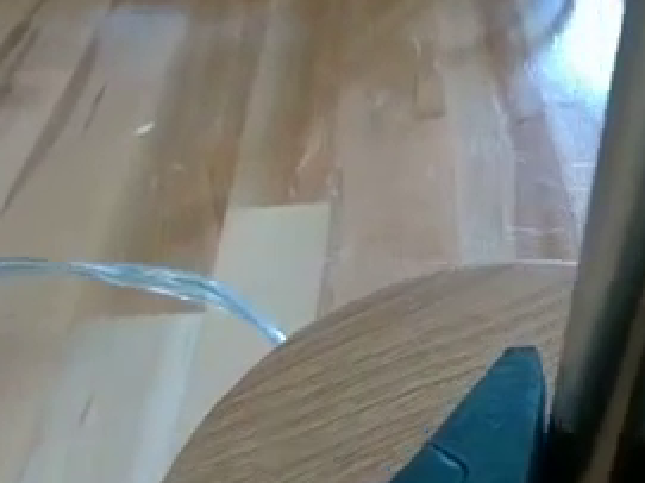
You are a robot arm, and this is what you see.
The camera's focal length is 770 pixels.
Q: Judging from the image, how far is the point at <484, 98> from the point at <129, 267>?
(A) 0.08 metres
(B) 0.04 metres
(C) 0.34 metres
(D) 0.16 metres
A: D
Q: Judging from the image, how far is the point at <508, 79> from the point at <574, 186>?
(A) 0.13 metres
(B) 0.05 metres
(C) 0.08 metres
A: C
Q: Judging from the image, how far is the point at <634, 312> from the point at <434, 255>?
(A) 0.11 metres
(B) 0.21 metres
A: B
Q: Which sits closer to the camera, the point at <189, 108> or the point at <634, 312>, in this frame?
(A) the point at <189, 108>
(B) the point at <634, 312>
A: B
Q: which one closer to camera, the point at <574, 186> or the point at <508, 79>?
(A) the point at <574, 186>
(B) the point at <508, 79>
A: A
Q: From this vantage point, how far off is the point at <129, 267>?
(A) 0.29 metres
(B) 0.50 metres
A: A
Q: Looking at this photo, what's the depth of the point at <484, 98>?
(A) 0.34 metres
(B) 0.74 metres
(C) 1.58 metres
(D) 3.39 metres
A: A
